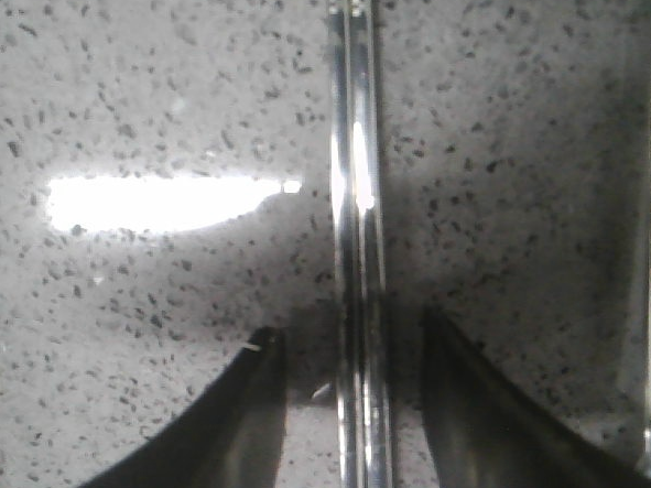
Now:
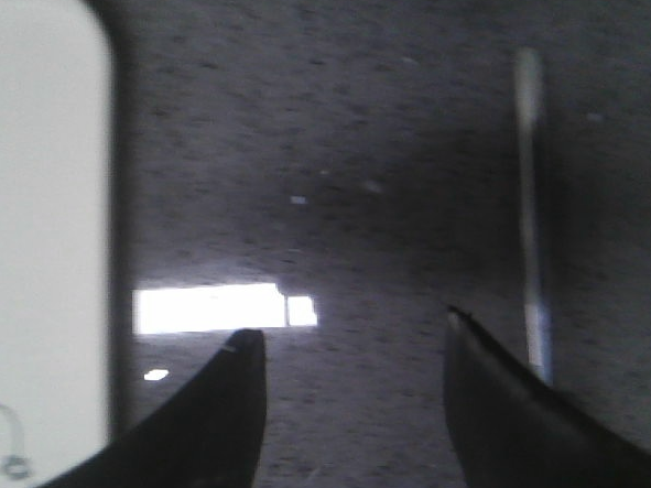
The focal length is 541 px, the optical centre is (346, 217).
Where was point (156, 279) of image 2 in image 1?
out of view
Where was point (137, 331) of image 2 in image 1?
out of view
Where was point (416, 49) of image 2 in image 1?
out of view
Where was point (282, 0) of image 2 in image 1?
out of view
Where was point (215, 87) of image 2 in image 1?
out of view
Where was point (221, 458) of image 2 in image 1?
on the gripper
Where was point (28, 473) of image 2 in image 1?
out of view
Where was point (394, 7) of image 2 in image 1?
out of view
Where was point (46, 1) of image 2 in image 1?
out of view
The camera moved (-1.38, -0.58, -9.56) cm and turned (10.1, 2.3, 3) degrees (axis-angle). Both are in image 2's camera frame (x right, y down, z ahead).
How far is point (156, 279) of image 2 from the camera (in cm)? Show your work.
Same point in image 1: out of view, so can't triangulate
Depth ~ 20.8 cm
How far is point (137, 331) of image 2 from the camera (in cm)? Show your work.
Same point in image 1: out of view, so can't triangulate
Depth ~ 21.0 cm
